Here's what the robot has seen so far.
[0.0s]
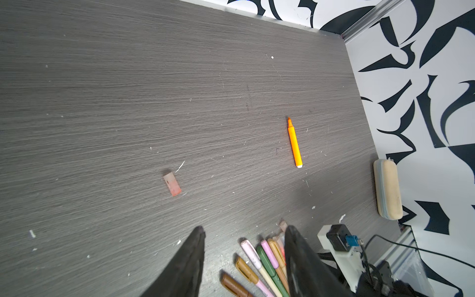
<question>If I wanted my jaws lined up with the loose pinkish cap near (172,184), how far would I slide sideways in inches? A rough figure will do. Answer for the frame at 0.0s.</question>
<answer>left by 5</answer>
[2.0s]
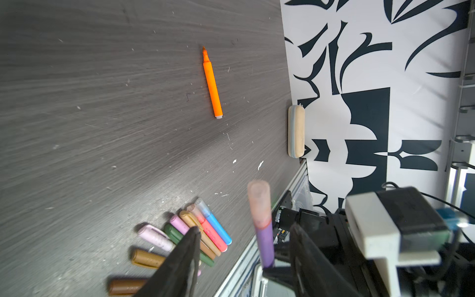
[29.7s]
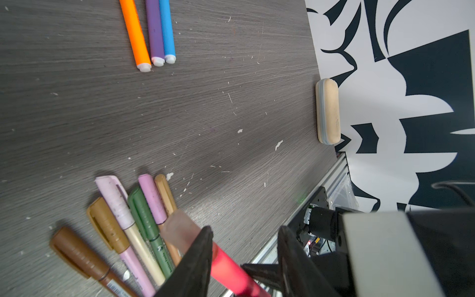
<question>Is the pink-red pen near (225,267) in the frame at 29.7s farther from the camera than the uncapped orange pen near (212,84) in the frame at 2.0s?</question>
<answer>nope</answer>
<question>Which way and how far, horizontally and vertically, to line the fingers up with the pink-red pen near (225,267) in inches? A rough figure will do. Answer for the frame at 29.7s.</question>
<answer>left by 0, down by 1</answer>
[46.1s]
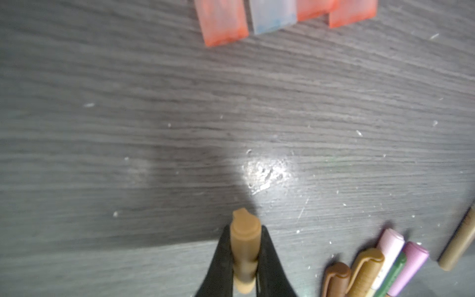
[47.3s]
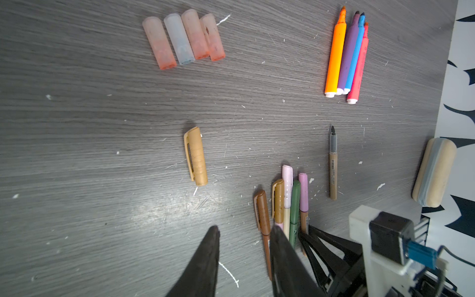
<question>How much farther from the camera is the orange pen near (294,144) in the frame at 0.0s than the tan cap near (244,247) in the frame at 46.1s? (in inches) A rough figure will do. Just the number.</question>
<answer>14</answer>
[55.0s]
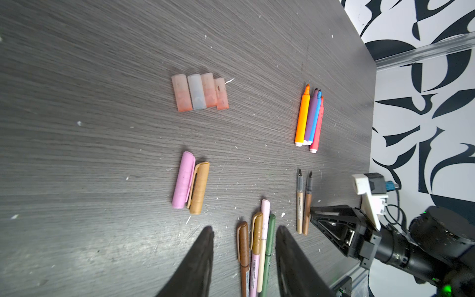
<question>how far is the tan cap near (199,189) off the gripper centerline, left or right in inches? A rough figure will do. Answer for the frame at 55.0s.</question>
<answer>left by 2</answer>
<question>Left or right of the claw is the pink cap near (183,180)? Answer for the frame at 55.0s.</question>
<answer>left</answer>
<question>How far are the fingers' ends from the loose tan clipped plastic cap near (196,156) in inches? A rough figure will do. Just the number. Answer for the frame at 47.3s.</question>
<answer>4</answer>
